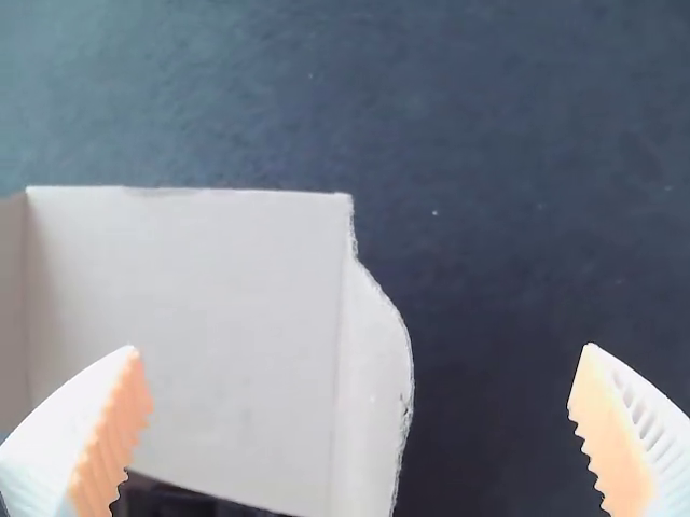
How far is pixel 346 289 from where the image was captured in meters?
0.191

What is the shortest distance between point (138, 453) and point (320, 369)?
98mm

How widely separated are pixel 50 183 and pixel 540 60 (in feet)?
1.234

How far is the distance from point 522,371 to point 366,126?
175 millimetres

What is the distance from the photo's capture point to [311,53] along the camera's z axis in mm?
386

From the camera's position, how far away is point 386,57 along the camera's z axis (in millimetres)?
372

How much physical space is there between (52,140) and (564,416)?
0.431 meters

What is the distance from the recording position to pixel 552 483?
11.06 inches

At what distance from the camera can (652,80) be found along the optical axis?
1.071 feet

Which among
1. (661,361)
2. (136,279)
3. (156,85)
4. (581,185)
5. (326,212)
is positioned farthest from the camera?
(156,85)

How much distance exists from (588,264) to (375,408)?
212mm

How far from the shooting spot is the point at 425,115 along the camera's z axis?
35.4cm

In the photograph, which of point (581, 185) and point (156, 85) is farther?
point (156, 85)

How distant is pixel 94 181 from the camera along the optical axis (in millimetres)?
401

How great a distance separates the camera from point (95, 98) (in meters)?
0.426

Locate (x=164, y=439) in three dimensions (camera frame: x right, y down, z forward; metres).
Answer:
(-0.080, 0.071, 0.231)

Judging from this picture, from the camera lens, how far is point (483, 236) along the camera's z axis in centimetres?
32.6

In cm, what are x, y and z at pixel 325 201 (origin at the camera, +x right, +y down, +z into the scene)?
(-1.0, -2.4, 20.4)

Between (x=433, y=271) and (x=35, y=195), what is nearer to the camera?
(x=35, y=195)

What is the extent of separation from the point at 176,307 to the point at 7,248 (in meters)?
0.096

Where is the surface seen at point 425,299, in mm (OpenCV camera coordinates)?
(39, 16, 324)

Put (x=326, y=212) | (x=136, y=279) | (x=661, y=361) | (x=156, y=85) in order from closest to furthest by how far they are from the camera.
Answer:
1. (x=326, y=212)
2. (x=136, y=279)
3. (x=661, y=361)
4. (x=156, y=85)

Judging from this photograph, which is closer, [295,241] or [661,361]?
[295,241]
